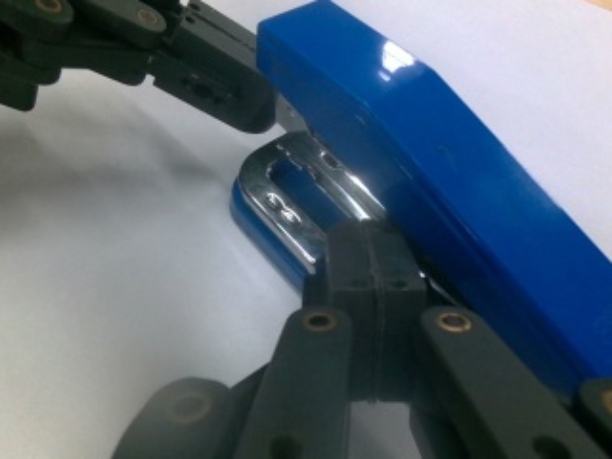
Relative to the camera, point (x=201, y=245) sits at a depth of 134 millimetres.
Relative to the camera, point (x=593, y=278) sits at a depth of 78 millimetres.
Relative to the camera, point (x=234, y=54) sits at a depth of 118 millimetres.
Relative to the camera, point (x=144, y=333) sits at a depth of 117 millimetres.
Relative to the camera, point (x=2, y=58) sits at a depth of 95 millimetres.
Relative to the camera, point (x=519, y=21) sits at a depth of 214 millimetres.
